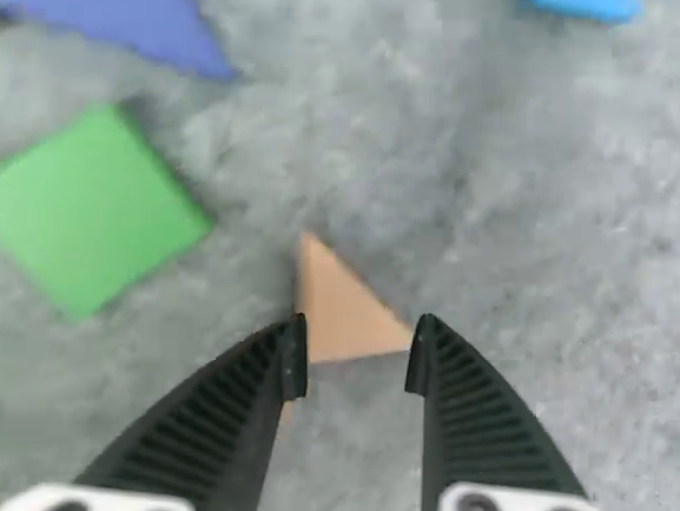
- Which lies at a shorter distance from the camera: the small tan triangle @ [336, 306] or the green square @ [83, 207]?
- the green square
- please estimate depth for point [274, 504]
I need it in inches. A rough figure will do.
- about 6 in
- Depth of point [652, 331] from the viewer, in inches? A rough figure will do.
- about 7 in
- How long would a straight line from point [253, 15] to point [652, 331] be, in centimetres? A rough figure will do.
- about 17 cm
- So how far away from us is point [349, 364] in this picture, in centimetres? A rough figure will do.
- about 16 cm
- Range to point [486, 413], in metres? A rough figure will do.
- about 0.10 m
